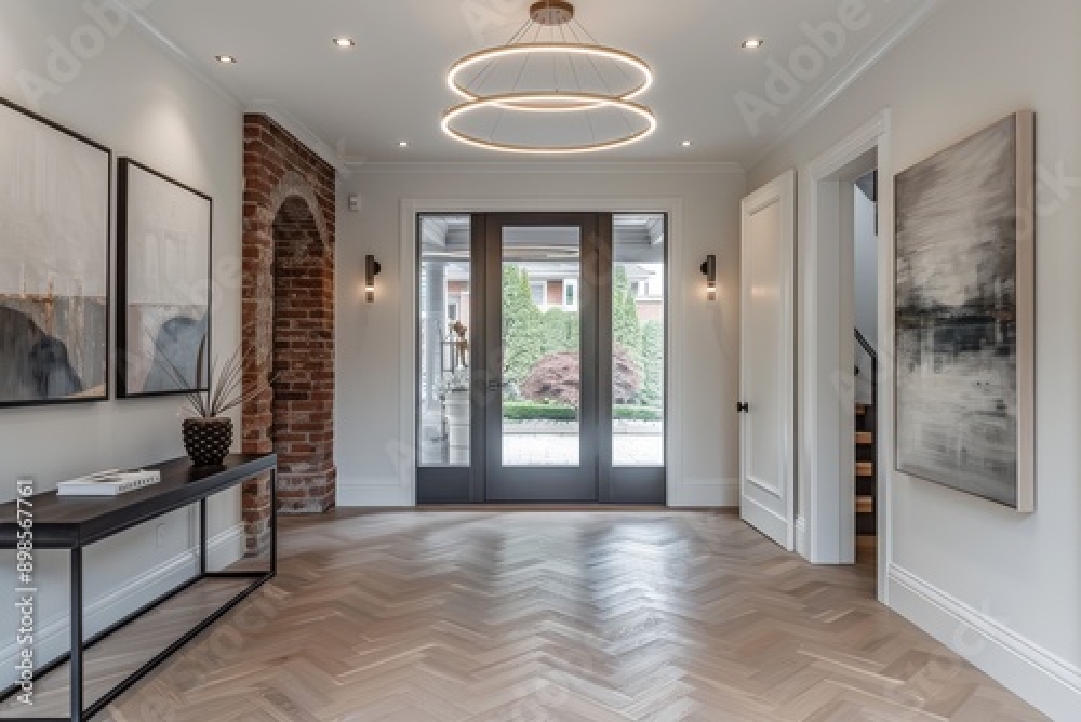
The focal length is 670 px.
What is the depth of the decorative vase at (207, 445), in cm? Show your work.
Endpoints: (182, 441), (233, 441)
Real span ≈ 24.8 cm
Span in the image = 233 − 182 = 51 px
Distance = focal length × real span / span in the image = 670 × 24.8 / 51 = 325.8 cm
